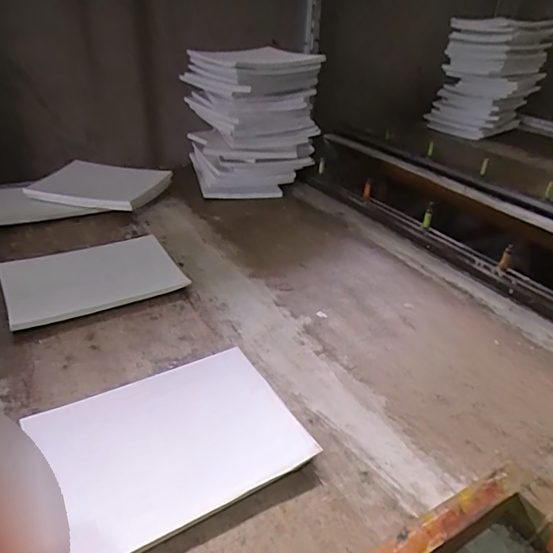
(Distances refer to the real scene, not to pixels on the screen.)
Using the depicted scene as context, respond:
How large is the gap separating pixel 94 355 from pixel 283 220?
1.894ft

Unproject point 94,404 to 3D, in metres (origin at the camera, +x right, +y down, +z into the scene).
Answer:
(-0.217, 0.153, 0.548)

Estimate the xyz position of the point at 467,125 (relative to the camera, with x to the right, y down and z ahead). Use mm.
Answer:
(725, -572, 1745)

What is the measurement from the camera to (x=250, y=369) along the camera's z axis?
1.918 ft

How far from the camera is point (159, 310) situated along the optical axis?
73.0 cm

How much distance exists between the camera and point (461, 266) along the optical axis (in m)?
0.884

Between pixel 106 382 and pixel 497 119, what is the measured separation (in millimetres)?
1719

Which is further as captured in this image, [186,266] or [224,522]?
[186,266]

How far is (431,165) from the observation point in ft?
4.564

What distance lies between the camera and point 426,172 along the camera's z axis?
1.393m

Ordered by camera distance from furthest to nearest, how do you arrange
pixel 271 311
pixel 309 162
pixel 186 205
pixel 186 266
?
pixel 309 162 > pixel 186 205 > pixel 186 266 > pixel 271 311

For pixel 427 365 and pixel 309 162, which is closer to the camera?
pixel 427 365

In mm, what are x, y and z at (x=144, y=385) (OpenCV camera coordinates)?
(-166, 136, 577)

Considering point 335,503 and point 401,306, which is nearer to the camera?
point 335,503

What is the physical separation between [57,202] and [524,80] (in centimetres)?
166.2

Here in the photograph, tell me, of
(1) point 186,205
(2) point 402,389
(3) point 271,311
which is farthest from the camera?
(1) point 186,205

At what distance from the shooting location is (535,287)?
798mm

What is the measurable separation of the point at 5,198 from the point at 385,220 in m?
0.868

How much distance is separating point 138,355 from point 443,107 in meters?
1.643

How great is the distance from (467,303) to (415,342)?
0.160 meters

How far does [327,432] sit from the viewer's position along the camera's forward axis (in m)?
0.544

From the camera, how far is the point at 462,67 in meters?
1.724

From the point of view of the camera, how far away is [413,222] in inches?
39.54
